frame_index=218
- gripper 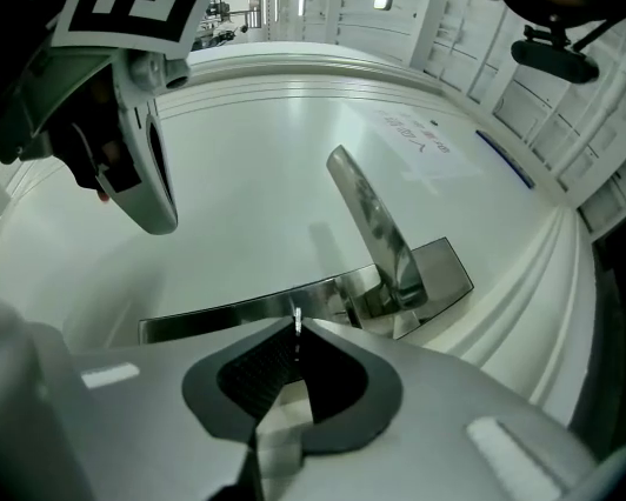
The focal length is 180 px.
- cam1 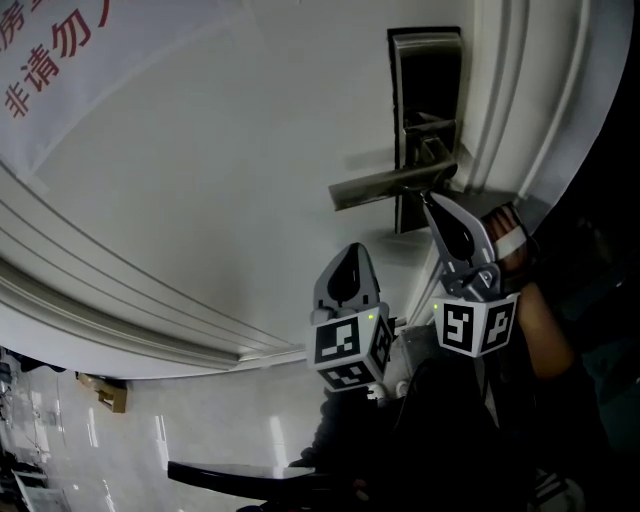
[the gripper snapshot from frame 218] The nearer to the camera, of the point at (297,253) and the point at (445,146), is the point at (297,253).
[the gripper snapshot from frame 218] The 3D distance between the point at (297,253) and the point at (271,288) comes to 4.0cm.
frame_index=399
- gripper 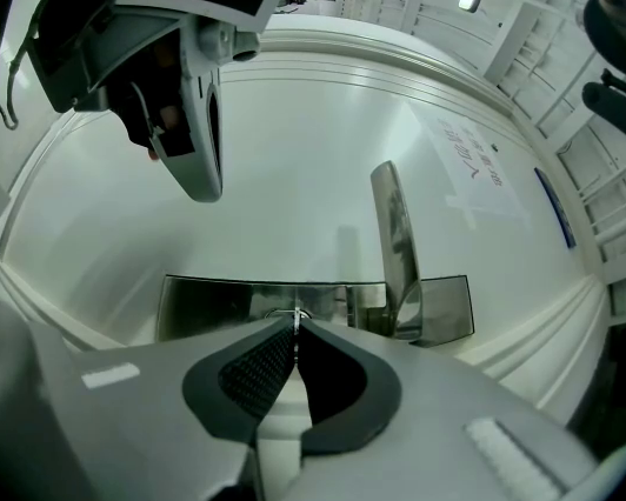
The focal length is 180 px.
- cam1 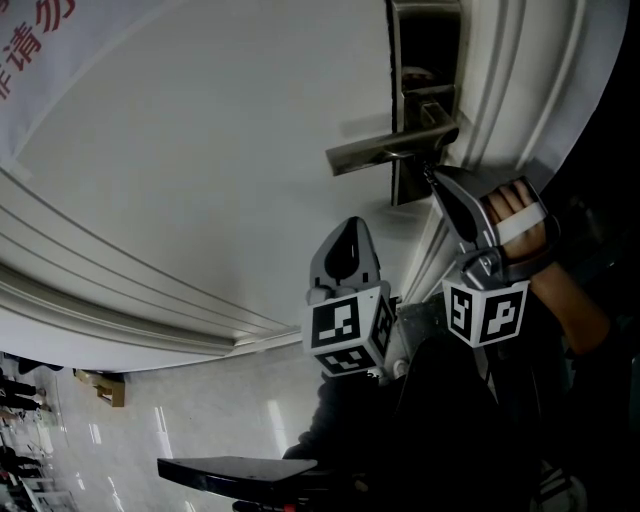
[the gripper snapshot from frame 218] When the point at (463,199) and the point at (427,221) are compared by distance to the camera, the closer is the point at (427,221).
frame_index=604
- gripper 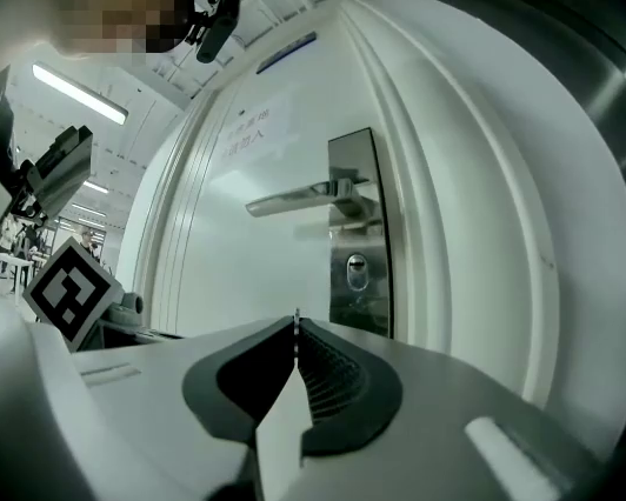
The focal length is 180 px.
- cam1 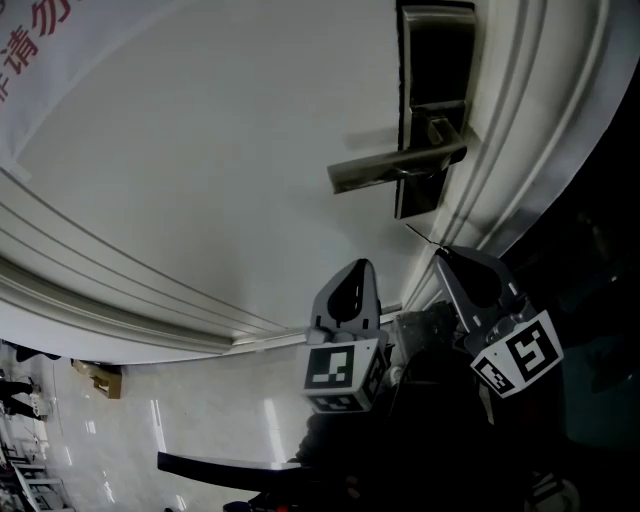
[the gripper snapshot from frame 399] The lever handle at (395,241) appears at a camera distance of 11.2cm.
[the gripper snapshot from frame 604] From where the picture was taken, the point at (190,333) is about 36.2cm away.
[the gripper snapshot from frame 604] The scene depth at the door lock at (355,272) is 18.8cm.
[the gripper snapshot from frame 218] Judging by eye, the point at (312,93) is 37.1cm from the camera.
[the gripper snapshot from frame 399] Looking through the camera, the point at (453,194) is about 22.0cm away.
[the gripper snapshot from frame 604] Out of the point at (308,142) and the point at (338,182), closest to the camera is the point at (338,182).
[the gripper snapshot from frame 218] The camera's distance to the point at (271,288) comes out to 14.7cm.
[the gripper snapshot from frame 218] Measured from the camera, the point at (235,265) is 15.2cm away.
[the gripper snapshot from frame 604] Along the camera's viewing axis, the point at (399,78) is 16.4cm out.
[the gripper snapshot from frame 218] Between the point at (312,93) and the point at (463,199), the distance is 44.2cm.
